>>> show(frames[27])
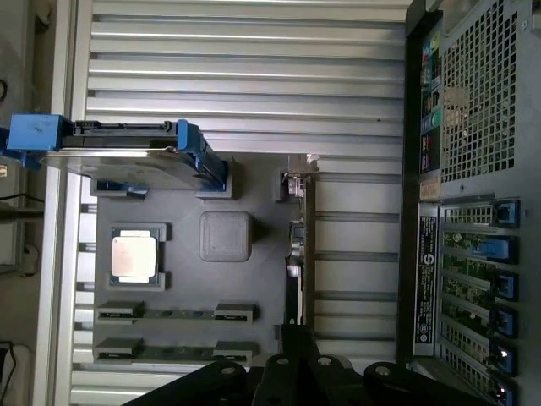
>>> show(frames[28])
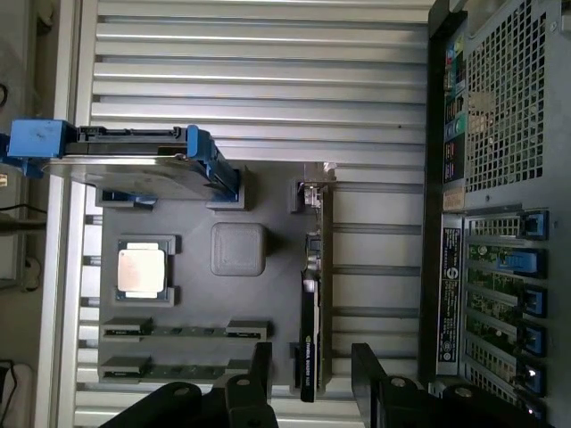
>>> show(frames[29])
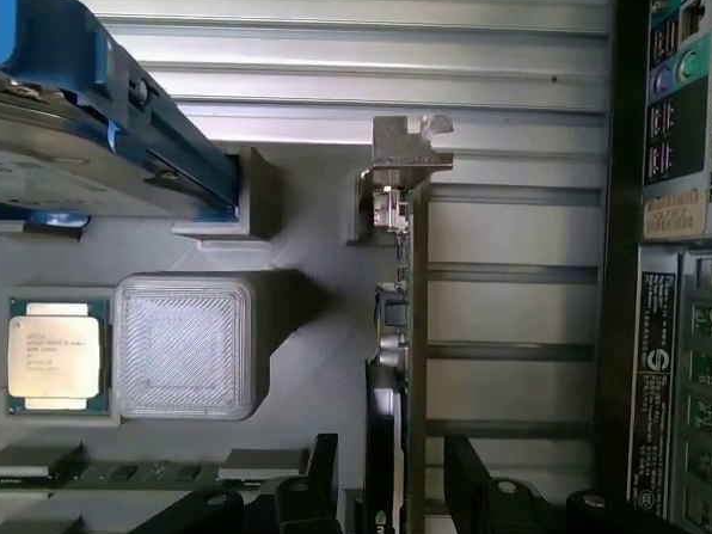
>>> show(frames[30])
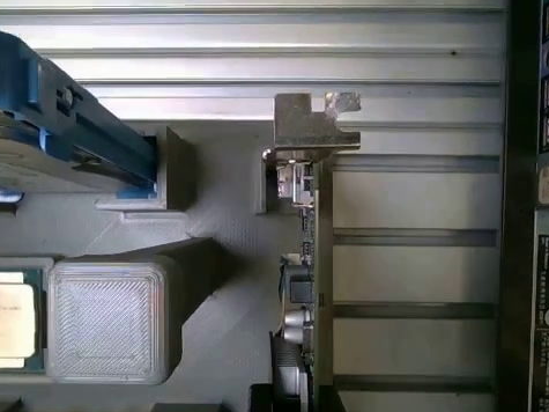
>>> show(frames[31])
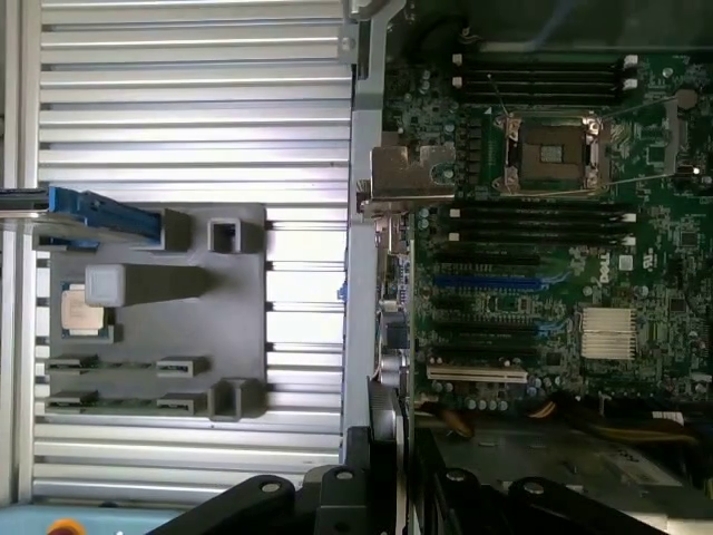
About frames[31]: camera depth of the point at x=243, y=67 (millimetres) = 429
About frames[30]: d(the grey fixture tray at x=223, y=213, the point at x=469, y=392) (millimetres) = 162
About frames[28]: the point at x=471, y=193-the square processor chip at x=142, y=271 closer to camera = point at x=471, y=193
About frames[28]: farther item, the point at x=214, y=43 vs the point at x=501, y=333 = point at x=214, y=43
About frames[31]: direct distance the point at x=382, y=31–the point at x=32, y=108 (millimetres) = 392
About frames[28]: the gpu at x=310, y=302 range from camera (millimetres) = 253
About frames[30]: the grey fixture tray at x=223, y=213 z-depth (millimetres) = 239
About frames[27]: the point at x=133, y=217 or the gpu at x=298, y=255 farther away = point at x=133, y=217
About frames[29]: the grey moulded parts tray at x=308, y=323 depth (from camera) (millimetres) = 228
